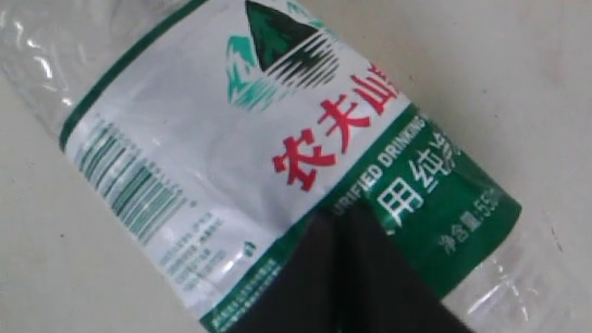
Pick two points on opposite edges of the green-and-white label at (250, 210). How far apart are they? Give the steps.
Real size ≈ 6.6 cm
Endpoints: (173, 288), (385, 76)
Size in the image = √((385 − 173)² + (288 − 76)²) = 300 px
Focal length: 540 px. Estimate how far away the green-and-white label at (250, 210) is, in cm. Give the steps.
Distance from the camera = focal length × real size ÷ size in the image = 540 × 6.6 ÷ 300 = 11.9 cm
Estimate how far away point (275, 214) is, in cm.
11.2
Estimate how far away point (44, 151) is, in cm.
18.9
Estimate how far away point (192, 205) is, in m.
0.12
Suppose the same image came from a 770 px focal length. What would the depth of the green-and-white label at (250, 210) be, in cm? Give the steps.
Distance from the camera = focal length × real size ÷ size in the image = 770 × 6.6 ÷ 300 = 16.9 cm
